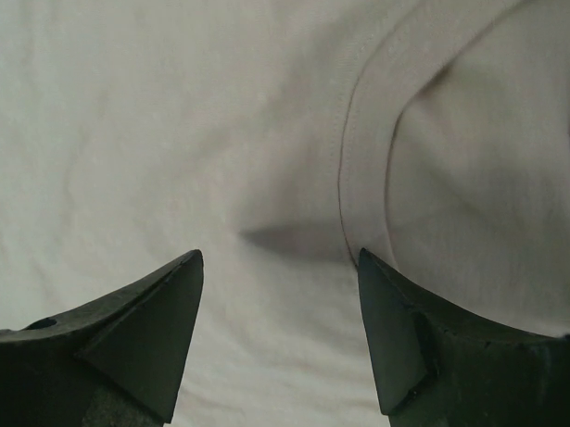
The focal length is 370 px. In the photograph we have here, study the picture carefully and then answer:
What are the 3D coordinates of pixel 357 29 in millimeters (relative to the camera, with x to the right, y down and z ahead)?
(24, -61, 120)

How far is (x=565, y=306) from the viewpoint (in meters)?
0.129

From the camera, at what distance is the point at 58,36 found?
0.535 feet

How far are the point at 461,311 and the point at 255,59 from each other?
109 mm

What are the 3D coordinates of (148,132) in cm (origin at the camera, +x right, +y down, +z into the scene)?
(-6.2, -3.6, 16.5)

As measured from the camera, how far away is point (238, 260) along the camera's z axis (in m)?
0.175

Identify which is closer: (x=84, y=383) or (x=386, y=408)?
(x=84, y=383)

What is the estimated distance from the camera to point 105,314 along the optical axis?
0.275 ft

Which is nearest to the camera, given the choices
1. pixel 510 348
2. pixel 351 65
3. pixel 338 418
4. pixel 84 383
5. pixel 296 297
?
pixel 510 348

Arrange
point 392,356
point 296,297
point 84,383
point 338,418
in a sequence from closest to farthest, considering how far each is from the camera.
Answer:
point 84,383 → point 392,356 → point 296,297 → point 338,418

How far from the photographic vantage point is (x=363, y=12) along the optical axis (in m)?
0.118

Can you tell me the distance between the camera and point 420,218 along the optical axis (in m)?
0.136

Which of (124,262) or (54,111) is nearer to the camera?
(54,111)

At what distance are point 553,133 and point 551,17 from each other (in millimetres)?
33

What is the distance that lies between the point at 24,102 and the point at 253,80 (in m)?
0.129

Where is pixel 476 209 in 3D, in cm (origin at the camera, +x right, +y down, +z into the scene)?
(6.8, -0.1, 12.7)

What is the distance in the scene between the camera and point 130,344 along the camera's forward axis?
0.278 ft

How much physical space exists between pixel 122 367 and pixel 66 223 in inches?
6.25

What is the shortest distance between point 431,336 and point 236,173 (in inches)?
4.26

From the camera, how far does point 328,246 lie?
0.507 ft

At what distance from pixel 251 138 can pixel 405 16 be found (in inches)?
2.75

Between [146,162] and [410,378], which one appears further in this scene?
[146,162]

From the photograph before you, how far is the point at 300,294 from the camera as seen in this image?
0.169 metres
